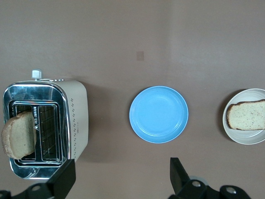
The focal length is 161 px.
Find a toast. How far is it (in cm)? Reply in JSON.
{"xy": [18, 134], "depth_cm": 35.9}
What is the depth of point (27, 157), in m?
0.392
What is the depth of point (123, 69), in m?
0.536
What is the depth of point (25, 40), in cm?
51.8
